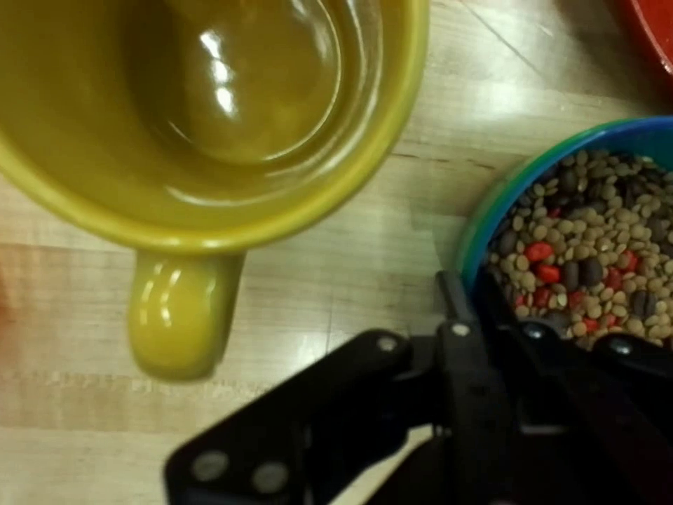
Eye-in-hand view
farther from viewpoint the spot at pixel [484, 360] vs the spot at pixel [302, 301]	The spot at pixel [302, 301]
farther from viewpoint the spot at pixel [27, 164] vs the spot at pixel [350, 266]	The spot at pixel [350, 266]
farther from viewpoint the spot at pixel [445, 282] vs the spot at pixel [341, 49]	The spot at pixel [341, 49]
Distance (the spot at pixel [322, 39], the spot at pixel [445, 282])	0.10 m
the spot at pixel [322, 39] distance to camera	0.18 m
